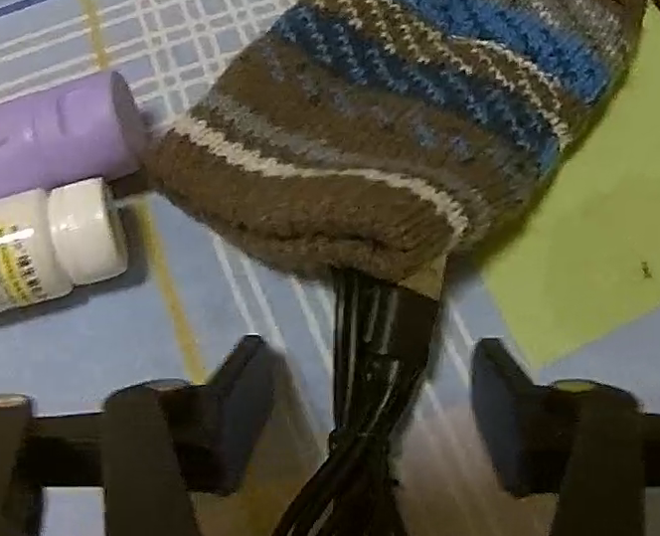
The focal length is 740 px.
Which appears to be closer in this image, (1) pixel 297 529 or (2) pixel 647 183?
(1) pixel 297 529

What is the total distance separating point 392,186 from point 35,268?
0.085m

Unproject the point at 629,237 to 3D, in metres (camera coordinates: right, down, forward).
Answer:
(0.082, -0.007, 0.192)

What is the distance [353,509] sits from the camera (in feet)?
0.471

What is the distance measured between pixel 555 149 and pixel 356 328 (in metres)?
0.073

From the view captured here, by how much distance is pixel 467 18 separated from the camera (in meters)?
0.199

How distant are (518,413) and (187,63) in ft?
0.511

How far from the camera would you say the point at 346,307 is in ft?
0.524

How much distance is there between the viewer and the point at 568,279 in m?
0.187

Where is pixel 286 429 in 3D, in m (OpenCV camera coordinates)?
(-0.010, 0.038, 0.171)

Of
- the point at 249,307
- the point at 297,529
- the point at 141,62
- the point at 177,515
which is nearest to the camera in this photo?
the point at 177,515

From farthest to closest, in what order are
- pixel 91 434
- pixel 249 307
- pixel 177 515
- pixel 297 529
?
pixel 249 307, pixel 297 529, pixel 91 434, pixel 177 515

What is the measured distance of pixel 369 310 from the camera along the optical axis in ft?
0.517

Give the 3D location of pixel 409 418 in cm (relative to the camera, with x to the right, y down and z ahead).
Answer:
(1.8, 3.6, 17.3)

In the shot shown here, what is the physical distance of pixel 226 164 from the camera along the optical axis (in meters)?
0.180

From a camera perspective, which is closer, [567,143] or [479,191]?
[479,191]

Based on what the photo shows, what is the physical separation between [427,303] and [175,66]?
0.112 metres

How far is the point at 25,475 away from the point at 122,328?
3.84 inches

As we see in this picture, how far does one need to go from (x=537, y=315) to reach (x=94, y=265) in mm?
109

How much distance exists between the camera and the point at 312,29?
196 millimetres

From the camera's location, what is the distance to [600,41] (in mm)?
191

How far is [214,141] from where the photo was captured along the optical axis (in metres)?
0.182

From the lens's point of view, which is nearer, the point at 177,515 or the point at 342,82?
the point at 177,515
